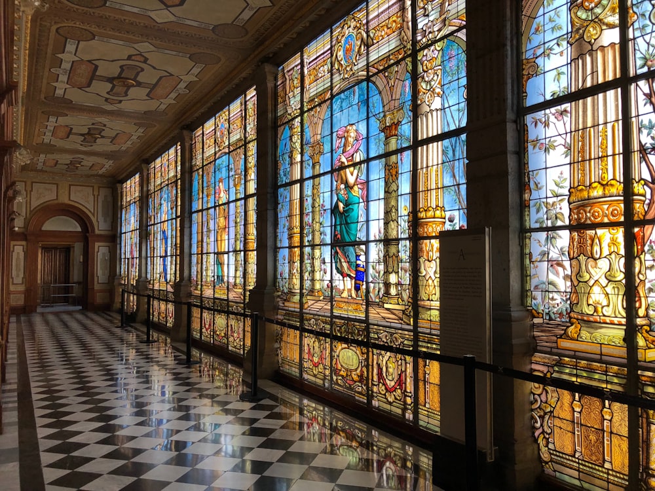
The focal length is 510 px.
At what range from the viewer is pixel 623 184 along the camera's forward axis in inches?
144

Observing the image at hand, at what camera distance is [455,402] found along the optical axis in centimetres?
414

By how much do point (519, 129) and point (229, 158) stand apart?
7.40m

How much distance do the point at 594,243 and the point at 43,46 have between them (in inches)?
361

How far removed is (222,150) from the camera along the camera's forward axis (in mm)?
11109

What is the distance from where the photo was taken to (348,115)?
6.79 meters

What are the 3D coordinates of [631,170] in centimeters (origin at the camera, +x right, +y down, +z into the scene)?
(216, -53, 359)

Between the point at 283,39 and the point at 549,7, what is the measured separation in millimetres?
4756

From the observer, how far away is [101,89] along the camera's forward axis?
11.0m

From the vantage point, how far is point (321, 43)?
750cm

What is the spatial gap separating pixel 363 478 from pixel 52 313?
20.1 m

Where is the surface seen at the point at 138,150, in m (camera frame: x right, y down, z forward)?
(-6.36, -3.21, 17.02)

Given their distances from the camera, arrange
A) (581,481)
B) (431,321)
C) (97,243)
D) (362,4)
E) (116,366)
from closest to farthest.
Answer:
(581,481) < (431,321) < (362,4) < (116,366) < (97,243)

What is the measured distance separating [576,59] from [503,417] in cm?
295

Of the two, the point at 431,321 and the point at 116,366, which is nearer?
the point at 431,321

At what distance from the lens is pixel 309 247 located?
7.66 meters

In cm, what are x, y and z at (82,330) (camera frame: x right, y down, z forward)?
(-738, 257, 1522)

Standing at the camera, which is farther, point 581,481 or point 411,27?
point 411,27

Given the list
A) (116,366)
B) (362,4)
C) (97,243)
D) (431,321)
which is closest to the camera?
(431,321)

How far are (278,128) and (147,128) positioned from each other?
7104 mm

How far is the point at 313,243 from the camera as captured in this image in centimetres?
755

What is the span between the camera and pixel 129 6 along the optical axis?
7.42 metres

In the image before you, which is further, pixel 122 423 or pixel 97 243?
pixel 97 243
